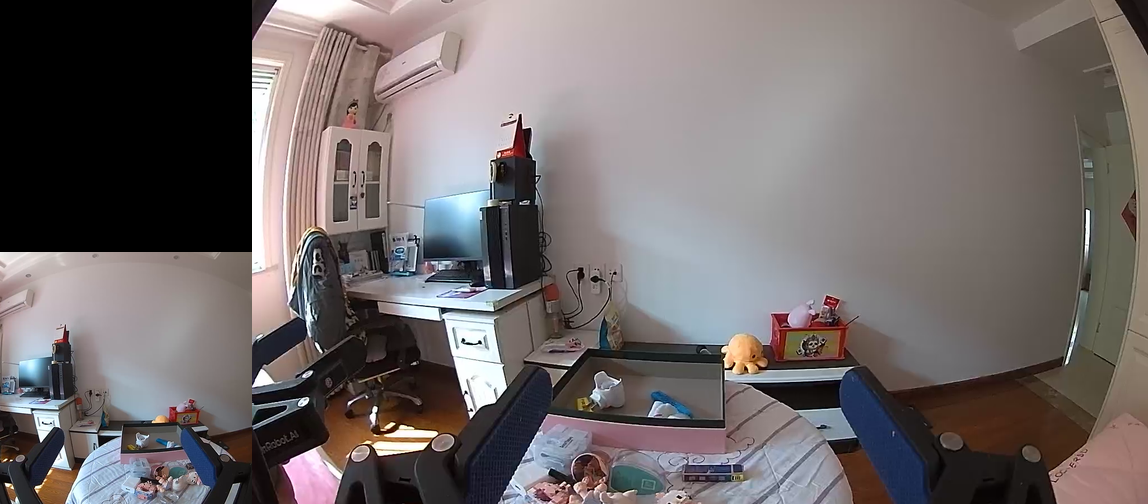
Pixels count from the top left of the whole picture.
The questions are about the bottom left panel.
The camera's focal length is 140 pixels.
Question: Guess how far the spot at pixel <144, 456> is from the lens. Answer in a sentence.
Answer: In camera coordinates, the spot at pixel <144, 456> has a depth of 0.414 m.

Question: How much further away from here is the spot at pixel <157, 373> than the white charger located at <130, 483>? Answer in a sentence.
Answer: The depth of the spot at pixel <157, 373> exceeds that of the white charger located at <130, 483> by 1.313 m.

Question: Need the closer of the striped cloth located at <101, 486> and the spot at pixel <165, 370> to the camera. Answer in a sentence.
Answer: Weighing the striped cloth located at <101, 486> against the spot at pixel <165, 370> for camera distance, the nearer is the striped cloth located at <101, 486>.

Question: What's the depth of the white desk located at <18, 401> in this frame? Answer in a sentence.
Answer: The white desk located at <18, 401> is at a depth of 1.163 m.

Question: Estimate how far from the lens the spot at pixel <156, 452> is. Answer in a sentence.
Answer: Looking through the camera, the spot at pixel <156, 452> is about 0.415 m away.

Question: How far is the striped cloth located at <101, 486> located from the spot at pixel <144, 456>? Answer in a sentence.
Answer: The spot at pixel <144, 456> lies at a distance from the striped cloth located at <101, 486> of about 0.175 m.

